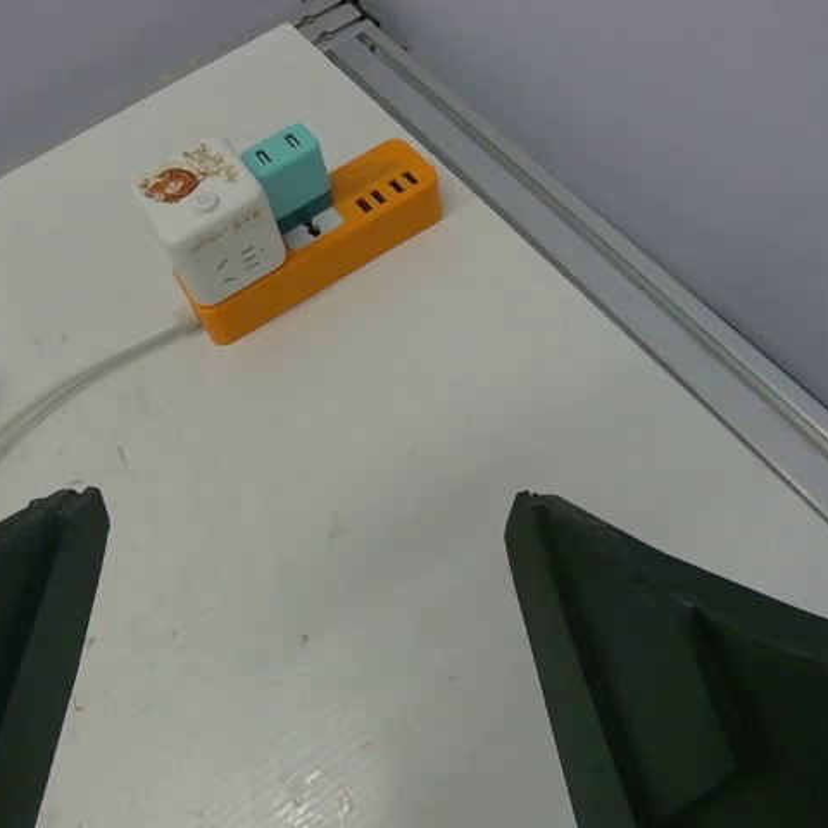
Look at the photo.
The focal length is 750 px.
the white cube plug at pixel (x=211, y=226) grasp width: 5.8 centimetres
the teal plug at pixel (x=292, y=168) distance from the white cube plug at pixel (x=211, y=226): 6.1 centimetres
